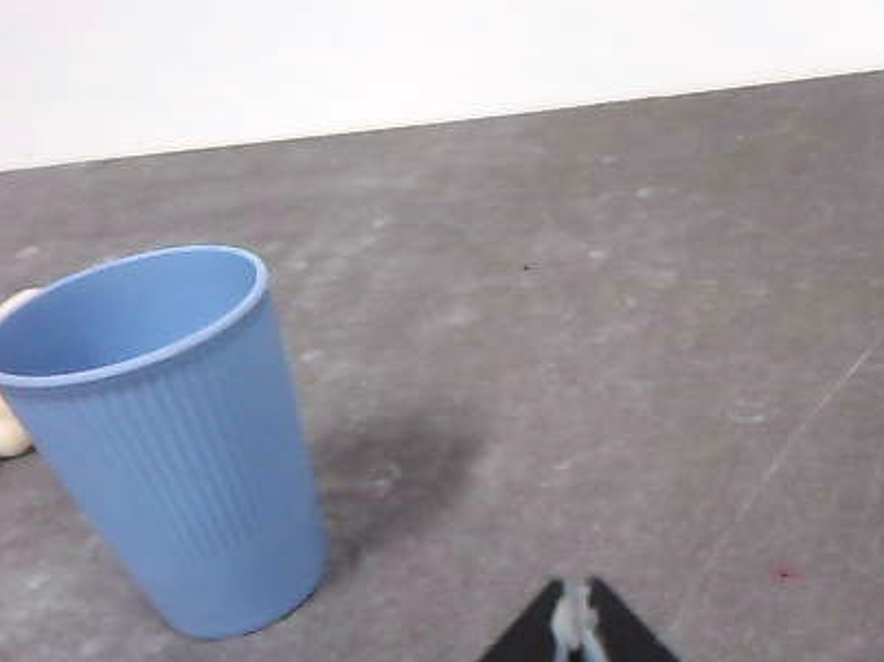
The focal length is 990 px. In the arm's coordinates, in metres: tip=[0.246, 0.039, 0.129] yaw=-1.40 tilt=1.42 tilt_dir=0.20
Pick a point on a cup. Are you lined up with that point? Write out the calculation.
Cup: pixel (167, 441)
Spot straight below the gripper: below the picture
Gap right in the picture ≈ -0.117 m
Gap up in the picture ≈ 0.128 m
Picture right, in the arm's axes = (cos(yaw), sin(yaw)) = (cos(-1.40), sin(-1.40)) = (0.170, -0.985)
Picture up, in the arm's axes = (-sin(yaw), cos(yaw)) = (0.985, 0.170)
Move = gap right × picture right + gap up × picture up = -0.117 × (0.170, -0.985) + 0.128 × (0.985, 0.170) = (0.106, 0.137) m
Target = tip + move = (0.246, 0.039) + (0.106, 0.137) = (0.352, 0.176) m
Length of the move = √(0.106² + 0.137²) = 0.173 m
Lined up (within 0.02 m)? 0.173 ≥ 0.02, so no
